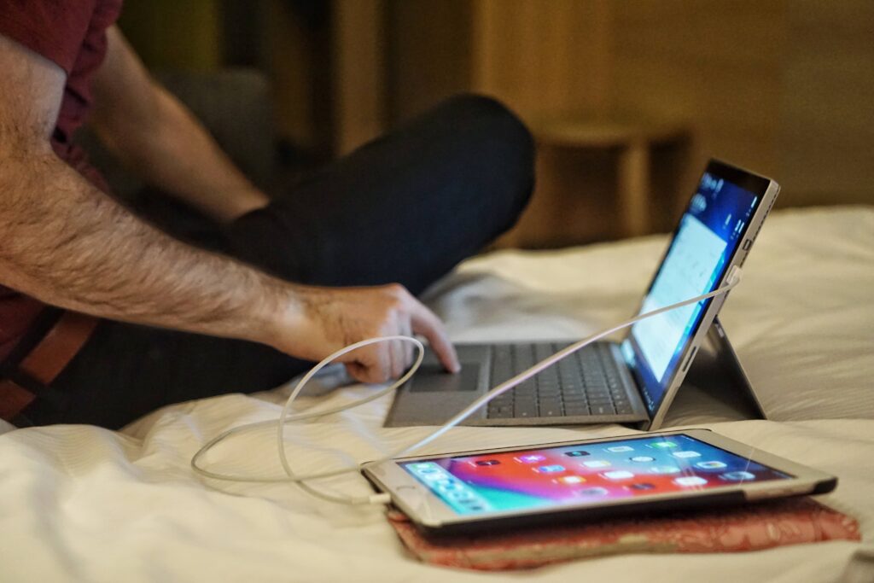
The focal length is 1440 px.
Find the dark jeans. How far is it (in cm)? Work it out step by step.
Position in the image: (328, 247)
Opposite edges: (31, 422), (527, 131)
Apparent size = √((527 − 31)² + (422 − 131)²) = 575 px
Actual size ≈ 49.3 cm
Distance = focal length × actual size ÷ apparent size = 1440 × 49.3 ÷ 575 = 123.5 cm
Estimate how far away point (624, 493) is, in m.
0.816
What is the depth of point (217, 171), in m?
1.455
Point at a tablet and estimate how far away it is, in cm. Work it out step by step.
Position in the image: (585, 481)
Opposite edges: (379, 488), (834, 478)
Apparent size = √((834 − 379)² + (488 − 478)²) = 455 px
Actual size ≈ 26.3 cm
Distance = focal length × actual size ÷ apparent size = 1440 × 26.3 ÷ 455 = 83.2 cm
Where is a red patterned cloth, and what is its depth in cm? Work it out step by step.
Position in the image: (636, 537)
Opposite edges: (412, 550), (857, 522)
Apparent size = √((857 − 412)² + (550 − 522)²) = 446 px
Actual size ≈ 24.9 cm
Distance = focal length × actual size ÷ apparent size = 1440 × 24.9 ÷ 446 = 80.4 cm
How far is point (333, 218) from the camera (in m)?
1.224
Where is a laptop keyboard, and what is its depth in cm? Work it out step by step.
Position in the image: (557, 383)
Opposite edges: (493, 379), (624, 390)
Apparent size = √((624 − 493)² + (390 − 379)²) = 131 px
Actual size ≈ 9.8 cm
Distance = focal length × actual size ÷ apparent size = 1440 × 9.8 ÷ 131 = 107.7 cm
